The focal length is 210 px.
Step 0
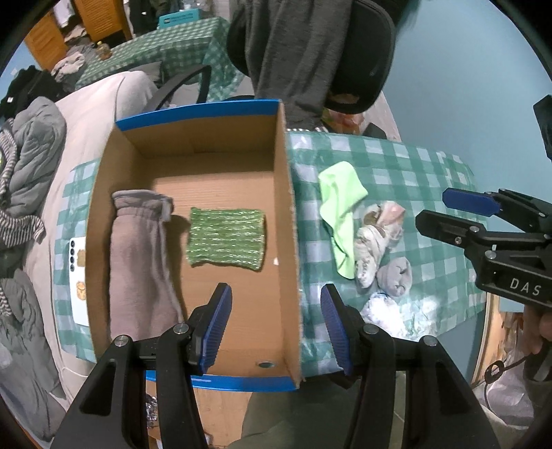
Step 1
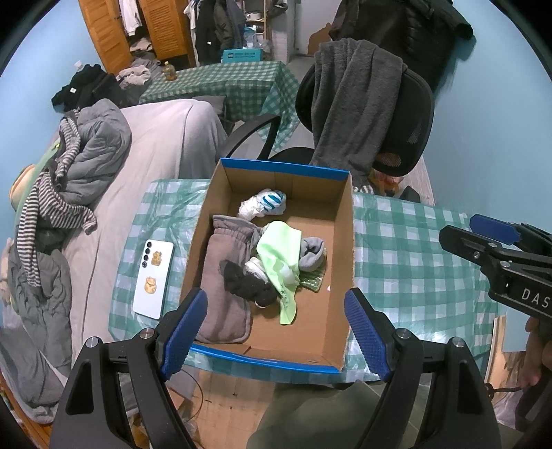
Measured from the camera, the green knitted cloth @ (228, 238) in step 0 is 11in away.
